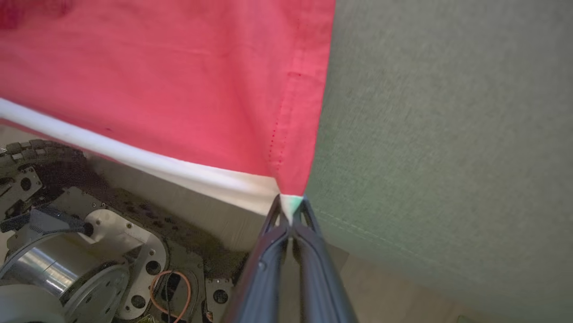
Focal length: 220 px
- Estimate depth: pixel <413, 45>.
A. 2.6 cm
B. 8.8 cm
C. 4.8 cm
D. 16.2 cm
- D. 16.2 cm
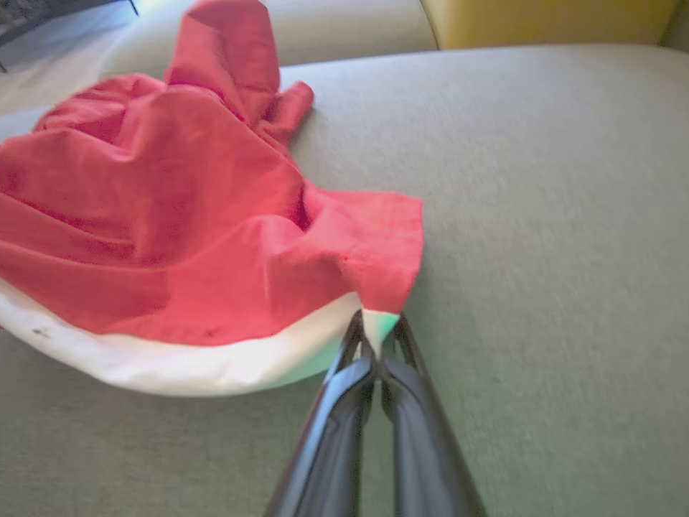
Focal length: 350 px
- Estimate depth: pixel <561, 251>.
A. 21.1 cm
B. 37.6 cm
- A. 21.1 cm
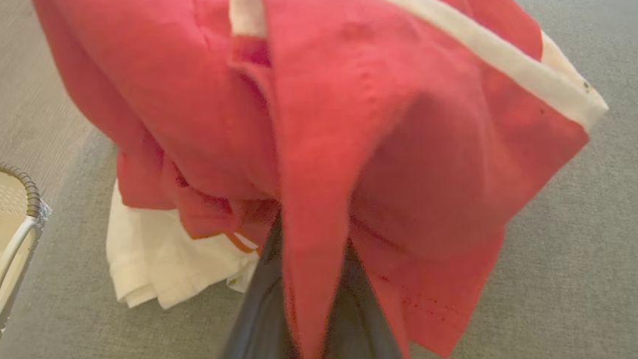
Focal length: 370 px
- Estimate depth: pixel <545, 279>.
A. 18.1 cm
B. 9.1 cm
- A. 18.1 cm
